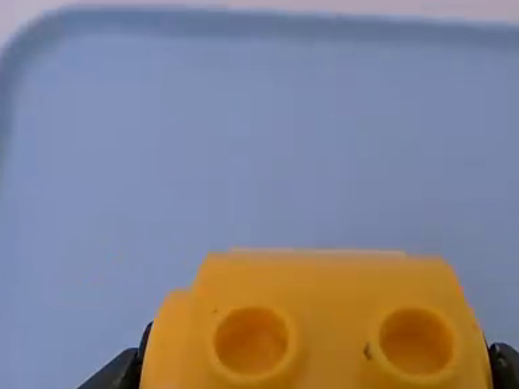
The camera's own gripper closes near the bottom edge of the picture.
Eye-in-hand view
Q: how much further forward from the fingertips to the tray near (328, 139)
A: 11.9 centimetres
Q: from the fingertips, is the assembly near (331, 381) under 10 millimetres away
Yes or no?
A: no
